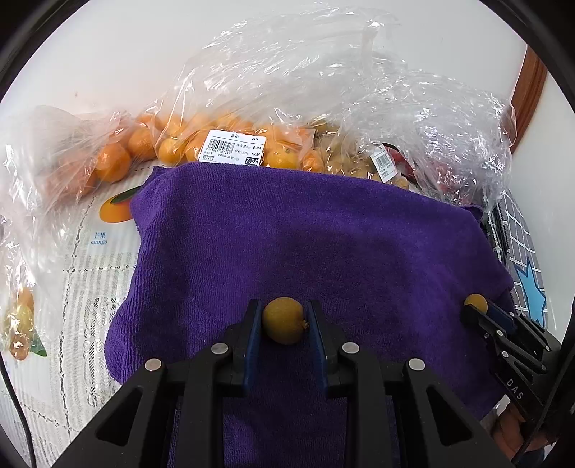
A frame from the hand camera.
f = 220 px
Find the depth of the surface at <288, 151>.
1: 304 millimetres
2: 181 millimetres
2: 181 millimetres
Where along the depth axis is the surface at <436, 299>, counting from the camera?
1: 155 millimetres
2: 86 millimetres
1: 155 millimetres
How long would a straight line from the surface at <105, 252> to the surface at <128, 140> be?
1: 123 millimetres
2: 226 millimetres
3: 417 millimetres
1: 123 millimetres
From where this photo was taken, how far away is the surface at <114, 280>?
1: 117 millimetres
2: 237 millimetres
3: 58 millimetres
1: 117 millimetres
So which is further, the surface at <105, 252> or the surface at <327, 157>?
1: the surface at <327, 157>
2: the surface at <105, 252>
1: the surface at <327, 157>
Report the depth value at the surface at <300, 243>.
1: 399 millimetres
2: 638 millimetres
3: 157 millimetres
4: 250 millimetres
3: 157 millimetres
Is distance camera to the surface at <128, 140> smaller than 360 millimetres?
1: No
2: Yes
2: Yes
